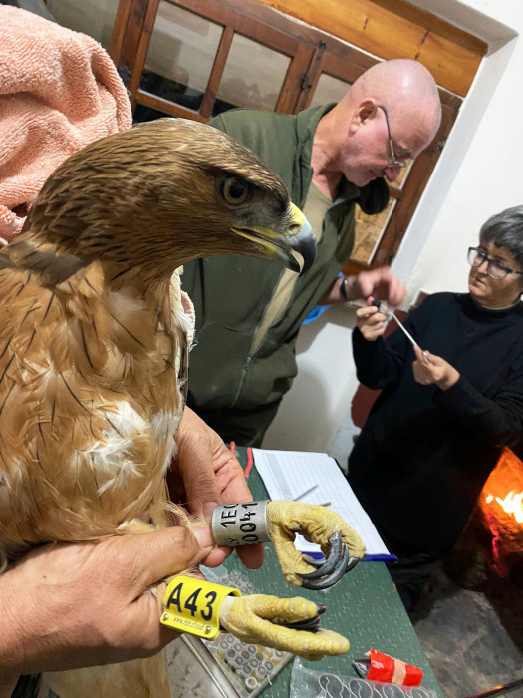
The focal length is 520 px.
A string stretched from the bald man @ (329, 199) to the man's eyeglasses @ (391, 144) would measure 15 cm.
In this photo, of the man's eyeglasses @ (391, 144) and pixel (135, 320), the more distant one is the man's eyeglasses @ (391, 144).
Along the camera's viewing axis, the bald man is 101 cm out.
Pixel (199, 383) appears at a camera distance of 100 cm.
As for pixel (202, 484) and pixel (111, 13), the farther away is pixel (111, 13).
